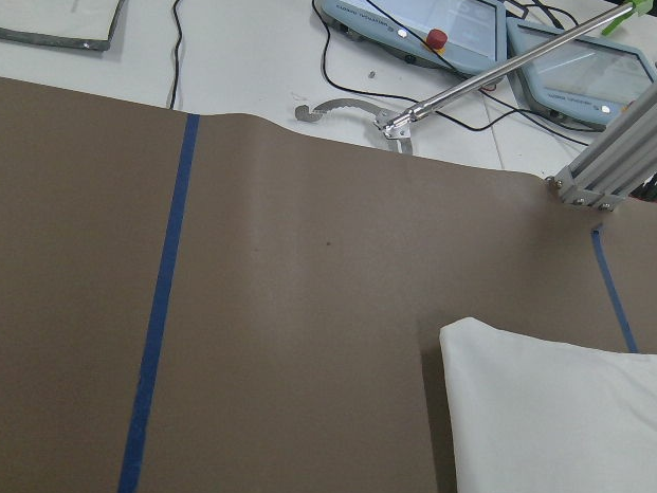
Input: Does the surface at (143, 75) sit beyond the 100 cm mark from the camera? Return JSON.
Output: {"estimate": false}
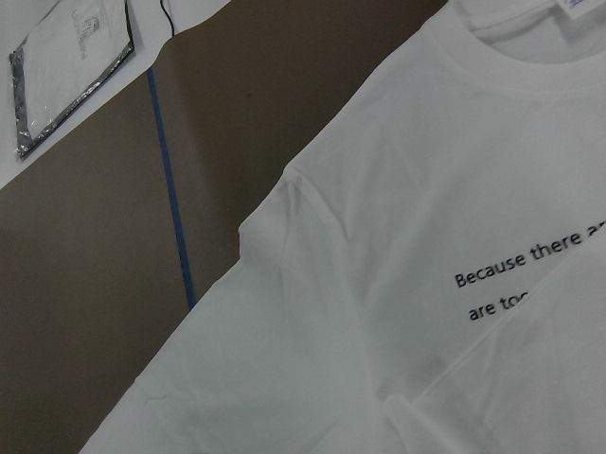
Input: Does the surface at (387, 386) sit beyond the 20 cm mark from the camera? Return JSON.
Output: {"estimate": true}
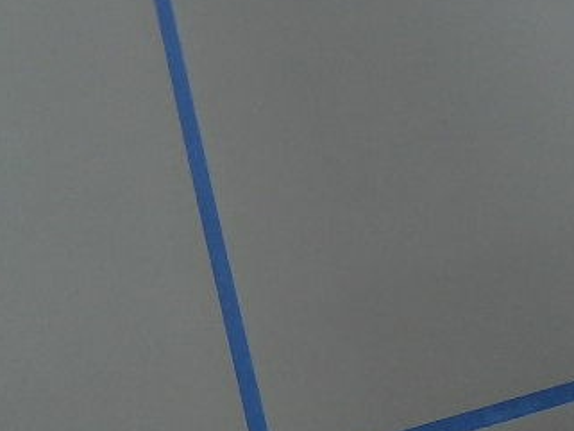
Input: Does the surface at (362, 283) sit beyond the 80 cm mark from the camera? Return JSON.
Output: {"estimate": false}
